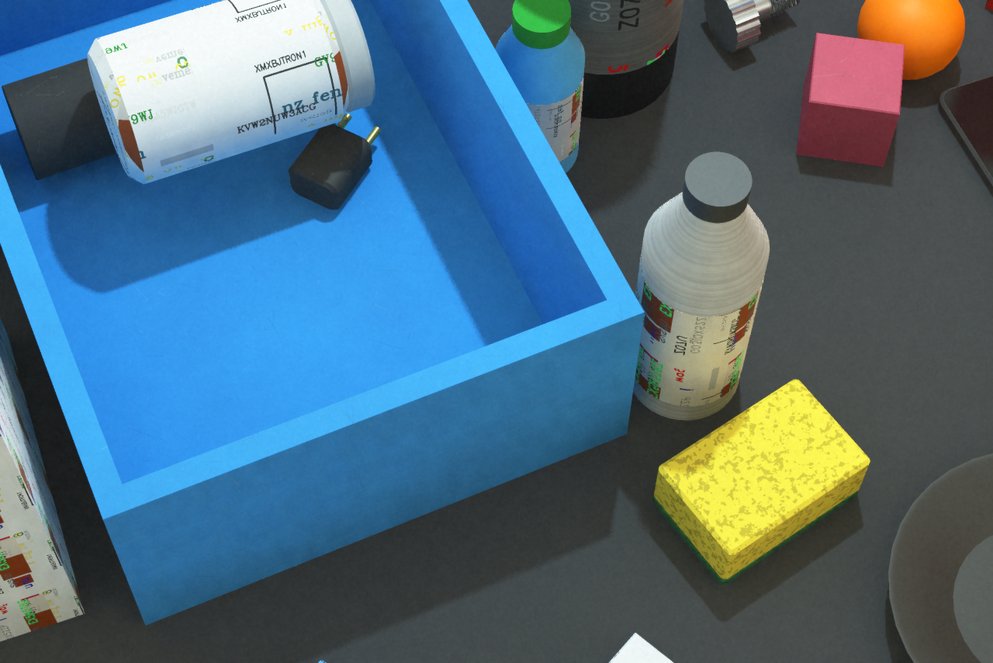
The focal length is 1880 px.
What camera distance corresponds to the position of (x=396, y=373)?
0.98 m

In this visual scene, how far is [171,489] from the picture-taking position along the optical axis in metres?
0.82

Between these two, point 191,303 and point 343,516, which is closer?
point 343,516

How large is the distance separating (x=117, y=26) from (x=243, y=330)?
0.739 feet

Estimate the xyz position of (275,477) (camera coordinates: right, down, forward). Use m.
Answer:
(-0.099, 0.066, 0.845)

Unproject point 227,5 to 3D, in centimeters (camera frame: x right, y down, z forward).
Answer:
(-13.9, -16.8, 97.0)

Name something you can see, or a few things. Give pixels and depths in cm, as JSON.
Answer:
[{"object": "cylinder", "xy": [59, 119], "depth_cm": 100.5}, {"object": "bottle", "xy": [699, 290], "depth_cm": 86.8}]

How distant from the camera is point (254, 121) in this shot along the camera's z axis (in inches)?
37.96

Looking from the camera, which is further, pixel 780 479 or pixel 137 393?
pixel 137 393

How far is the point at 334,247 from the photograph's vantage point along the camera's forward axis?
40.25 inches

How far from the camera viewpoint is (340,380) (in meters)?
0.98

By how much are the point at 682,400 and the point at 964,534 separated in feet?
0.51

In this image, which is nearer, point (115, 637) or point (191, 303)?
point (115, 637)

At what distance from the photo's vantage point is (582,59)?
0.99 m

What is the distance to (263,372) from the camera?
3.221 feet

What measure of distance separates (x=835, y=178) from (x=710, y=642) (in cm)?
28.9

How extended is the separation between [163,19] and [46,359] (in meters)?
0.21

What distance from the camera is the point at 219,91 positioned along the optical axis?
37.39 inches
